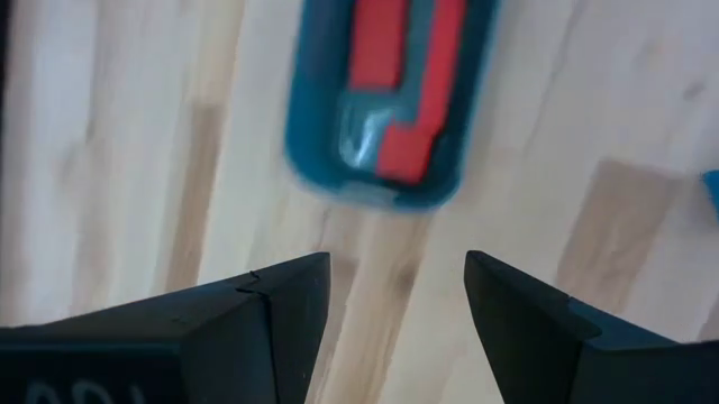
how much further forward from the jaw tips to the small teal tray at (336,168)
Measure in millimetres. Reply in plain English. Projected onto the approach axis, the distance from the fingertips to the small teal tray at (336,168) comes to 144 millimetres.
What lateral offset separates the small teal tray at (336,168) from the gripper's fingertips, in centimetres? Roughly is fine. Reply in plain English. To be in line with the small teal tray at (336,168), the fingertips should slide 3 centimetres to the left.
